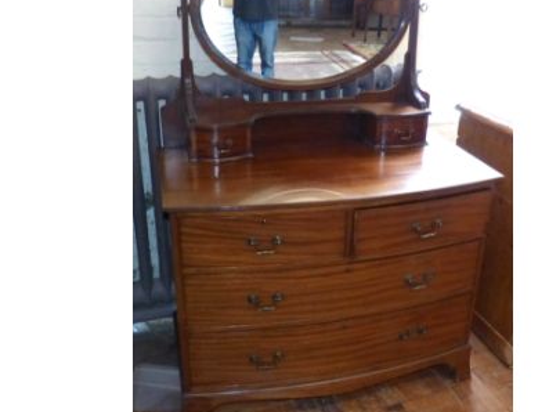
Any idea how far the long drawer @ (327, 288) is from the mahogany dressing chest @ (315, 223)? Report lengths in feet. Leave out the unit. 0.8
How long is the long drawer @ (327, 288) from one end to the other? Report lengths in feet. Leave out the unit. 3.0
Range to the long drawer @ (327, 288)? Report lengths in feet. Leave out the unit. 8.7
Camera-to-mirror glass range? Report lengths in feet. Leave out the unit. 9.1
